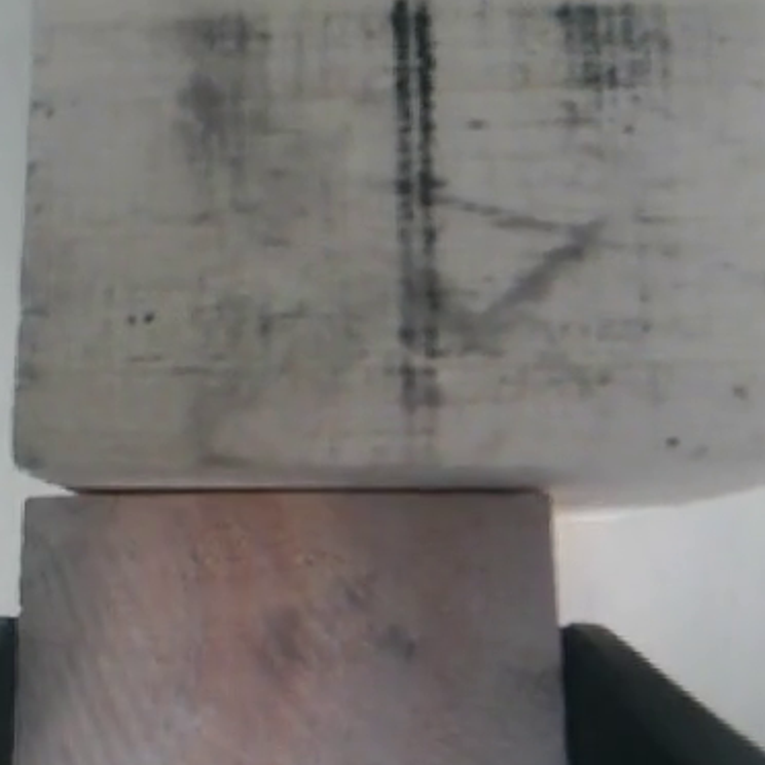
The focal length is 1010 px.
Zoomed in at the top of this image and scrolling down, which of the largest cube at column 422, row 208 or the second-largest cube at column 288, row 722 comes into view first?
the largest cube
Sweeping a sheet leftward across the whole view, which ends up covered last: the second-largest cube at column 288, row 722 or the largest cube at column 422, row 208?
the second-largest cube
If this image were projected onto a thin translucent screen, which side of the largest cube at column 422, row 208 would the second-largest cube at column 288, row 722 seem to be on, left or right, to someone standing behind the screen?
right
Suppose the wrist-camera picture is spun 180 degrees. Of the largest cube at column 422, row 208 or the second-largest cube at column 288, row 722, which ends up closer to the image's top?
the second-largest cube
